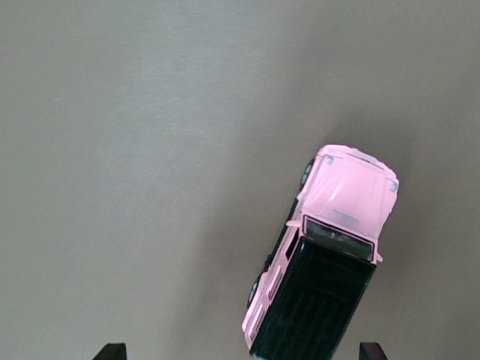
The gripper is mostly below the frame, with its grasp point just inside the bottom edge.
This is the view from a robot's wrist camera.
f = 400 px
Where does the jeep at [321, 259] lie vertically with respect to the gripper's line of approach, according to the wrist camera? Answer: 0.030 metres up
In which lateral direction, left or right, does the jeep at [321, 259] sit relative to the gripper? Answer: Right
